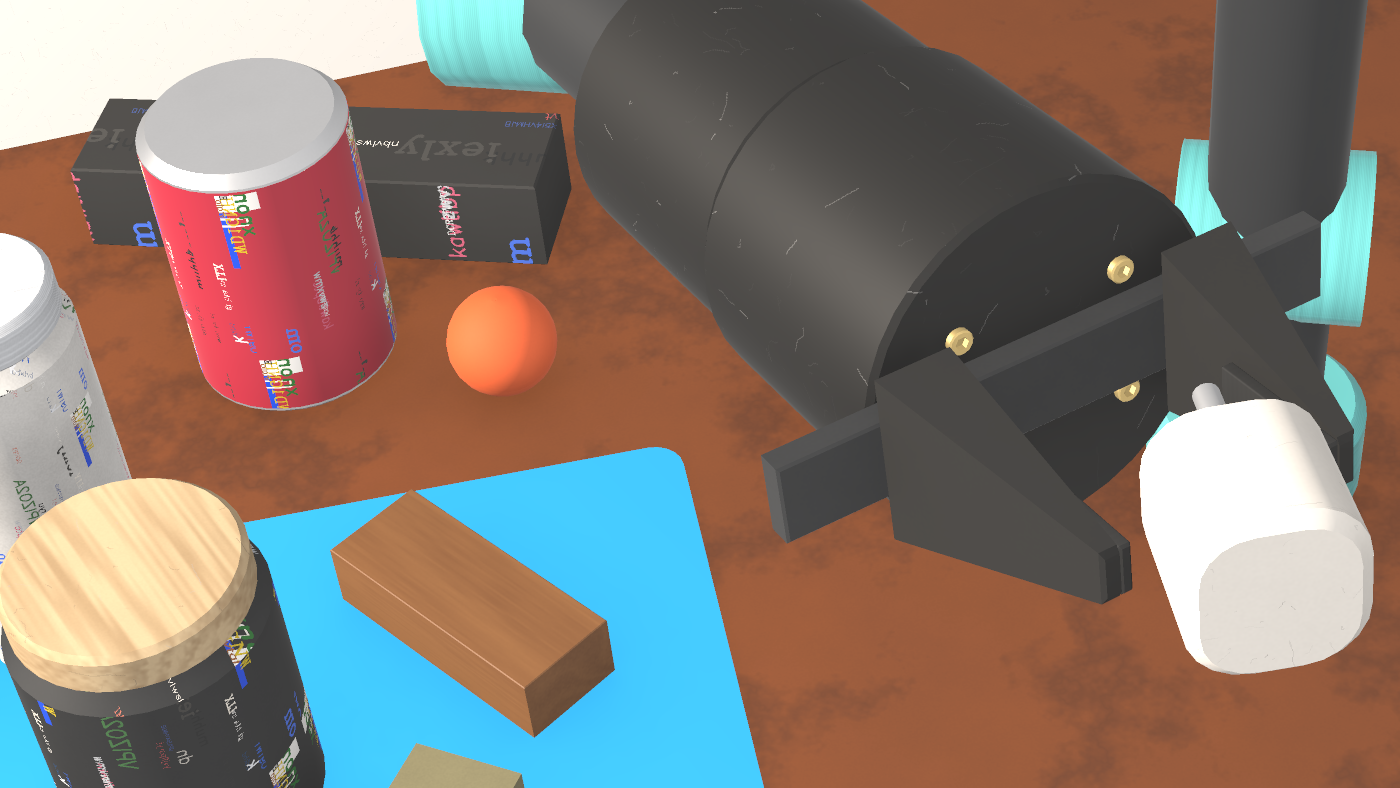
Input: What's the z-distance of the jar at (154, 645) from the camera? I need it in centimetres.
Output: 71.2
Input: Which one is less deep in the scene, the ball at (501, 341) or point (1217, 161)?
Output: point (1217, 161)
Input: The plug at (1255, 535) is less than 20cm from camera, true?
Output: No.
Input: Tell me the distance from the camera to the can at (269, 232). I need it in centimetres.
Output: 87.8
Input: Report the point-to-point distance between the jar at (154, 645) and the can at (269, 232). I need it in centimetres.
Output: 20.8
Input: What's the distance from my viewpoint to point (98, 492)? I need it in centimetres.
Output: 75.8
